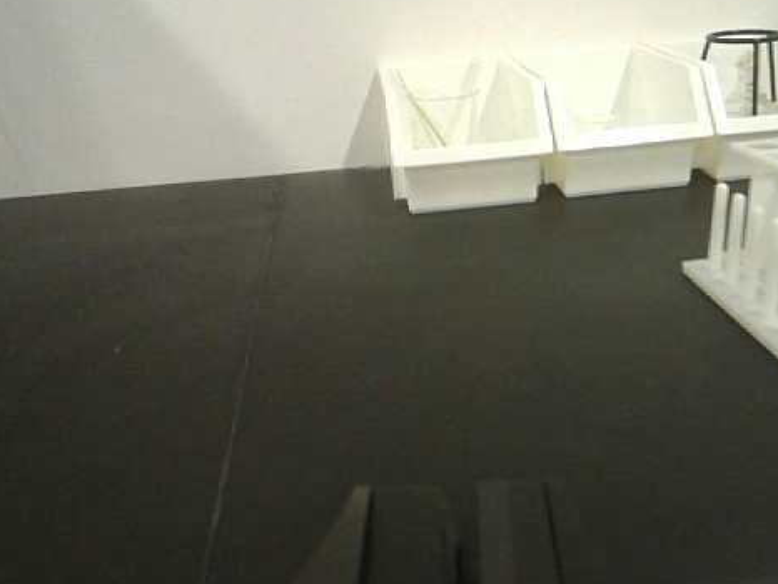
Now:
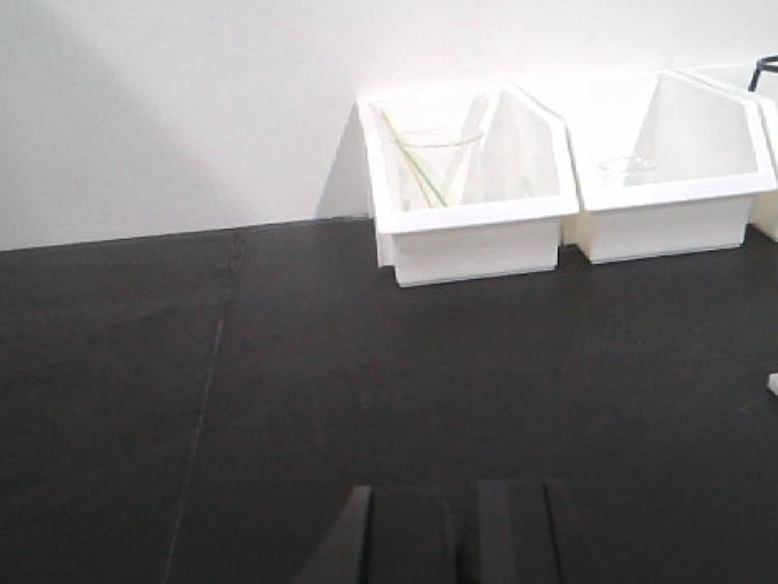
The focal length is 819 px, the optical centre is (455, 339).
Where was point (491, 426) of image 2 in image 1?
[474, 296]
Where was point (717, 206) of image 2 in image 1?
[665, 149]
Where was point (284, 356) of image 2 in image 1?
[320, 257]
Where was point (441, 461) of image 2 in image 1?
[436, 315]
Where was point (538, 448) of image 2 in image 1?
[507, 307]
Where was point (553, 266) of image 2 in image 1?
[534, 198]
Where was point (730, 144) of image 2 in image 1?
[680, 101]
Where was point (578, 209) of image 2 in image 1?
[552, 149]
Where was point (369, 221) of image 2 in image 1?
[387, 167]
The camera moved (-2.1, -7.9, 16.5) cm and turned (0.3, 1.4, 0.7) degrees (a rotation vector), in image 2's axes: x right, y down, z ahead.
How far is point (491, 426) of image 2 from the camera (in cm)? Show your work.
Match in image 1: (474, 296)
Lens distortion: small
Corrected for the turn = (474, 296) rotated by (-0.3, -1.4, -0.7) degrees = (453, 300)
Parallax in y = 300 - 426 = -126 px
Pixels from centre = 300 - 339 = -39 px
Depth = (focal length * move down - pixels from centre * move ahead) / parallax = (819 * (-7.9) - (-39) * 16.5) / (-126) = (-6470.1 - (-643.5)) / (-126) = -5826.6 / (-126) = 46.2 cm
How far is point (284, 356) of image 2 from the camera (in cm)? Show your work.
Match in image 1: (320, 257)
Lens distortion: small
Corrected for the turn = (320, 257) rotated by (-0.3, -1.4, -0.7) degrees = (298, 263)
Parallax in y = 263 - 356 = -93 px
Pixels from centre = 263 - 339 = -76 px
Depth = (focal length * move down - pixels from centre * move ahead) / parallax = (819 * (-7.9) - (-76) * 16.5) / (-93) = (-6470.1 - (-1254)) / (-93) = -5216.1 / (-93) = 56.1 cm
